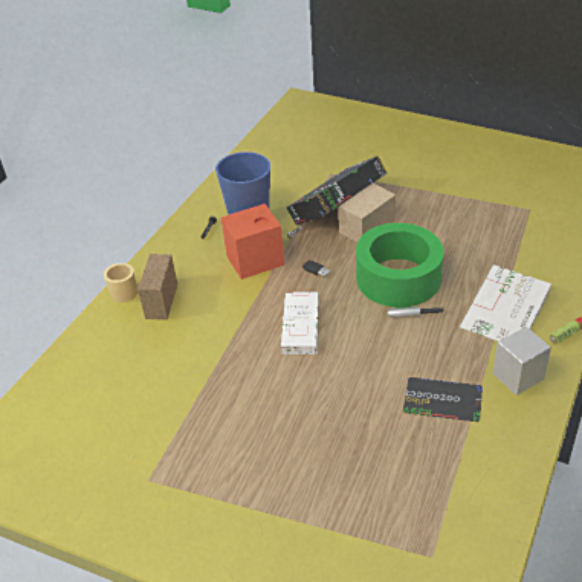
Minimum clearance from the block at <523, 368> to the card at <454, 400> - 0.9 inches
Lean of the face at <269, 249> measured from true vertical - 0 degrees
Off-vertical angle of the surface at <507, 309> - 78 degrees
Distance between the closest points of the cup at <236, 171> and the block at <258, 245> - 0.4 inches
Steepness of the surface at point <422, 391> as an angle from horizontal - 0 degrees
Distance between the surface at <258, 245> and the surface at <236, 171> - 5.1 inches
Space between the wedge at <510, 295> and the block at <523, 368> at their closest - 0.6 inches
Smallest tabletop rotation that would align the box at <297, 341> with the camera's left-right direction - 87 degrees
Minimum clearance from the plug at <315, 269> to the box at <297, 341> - 1.7 inches
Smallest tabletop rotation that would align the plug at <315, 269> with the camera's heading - 48 degrees
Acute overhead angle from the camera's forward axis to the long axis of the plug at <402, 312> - 89 degrees
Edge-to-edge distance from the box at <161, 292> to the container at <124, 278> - 0.7 inches
